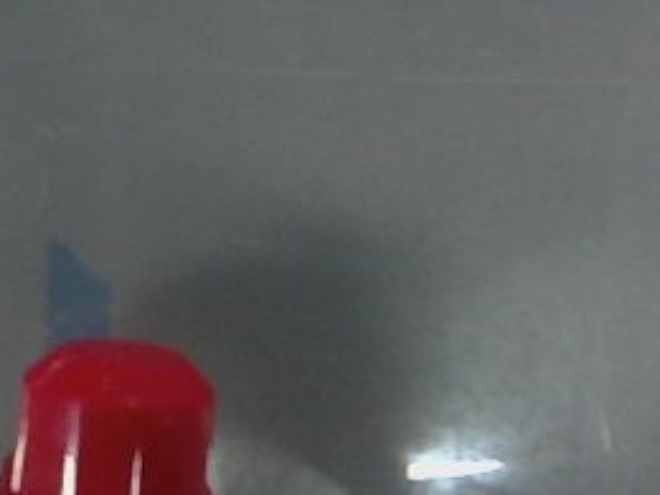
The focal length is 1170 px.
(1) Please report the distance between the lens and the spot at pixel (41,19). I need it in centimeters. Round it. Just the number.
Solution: 17
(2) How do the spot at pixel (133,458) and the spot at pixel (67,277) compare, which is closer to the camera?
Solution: spot at pixel (133,458)
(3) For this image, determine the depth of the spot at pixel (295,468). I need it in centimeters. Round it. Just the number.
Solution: 19
